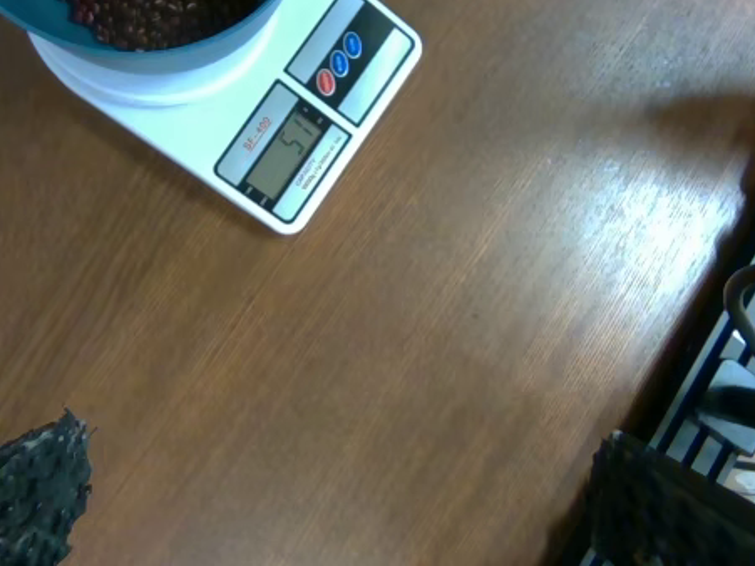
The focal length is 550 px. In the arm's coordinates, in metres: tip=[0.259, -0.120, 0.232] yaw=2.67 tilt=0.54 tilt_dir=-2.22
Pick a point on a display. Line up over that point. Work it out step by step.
Display: pixel (272, 173)
Spot straight below the gripper: (305, 348)
Error right in the image ~ -0.022 m
Error up in the image ~ 0.103 m
Image right, in the arm's axes = (cos(yaw), sin(yaw)) = (cos(2.67), sin(2.67)) = (-0.891, 0.454)
Image up, in the arm's axes = (-sin(yaw), cos(yaw)) = (-0.454, -0.891)
Move = error right * image right + error up * image up = -0.022 * (-0.891, 0.454) + 0.103 * (-0.454, -0.891) = (-0.027, -0.102) m
New position = tip + move = (0.259, -0.120) + (-0.027, -0.102) = (0.232, -0.222) m
Length of the move = sqrt((-0.027)**2 + (-0.102)**2) = 0.106 m
Lined up to begin with (within 0.02 m)? 0.106 >= 0.02, so no
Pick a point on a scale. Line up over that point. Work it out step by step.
Scale: pixel (260, 119)
Spot straight below the gripper: (305, 348)
Error right in the image ~ -0.029 m
Error up in the image ~ 0.134 m
Image right, in the arm's axes = (cos(yaw), sin(yaw)) = (cos(2.67), sin(2.67)) = (-0.891, 0.454)
Image up, in the arm's axes = (-sin(yaw), cos(yaw)) = (-0.454, -0.891)
Move = error right * image right + error up * image up = -0.029 * (-0.891, 0.454) + 0.134 * (-0.454, -0.891) = (-0.035, -0.133) m
New position = tip + move = (0.259, -0.120) + (-0.035, -0.133) = (0.224, -0.253) m
Length of the move = sqrt((-0.035)**2 + (-0.133)**2) = 0.138 m
Lined up to begin with (within 0.02 m)? 0.138 >= 0.02, so no
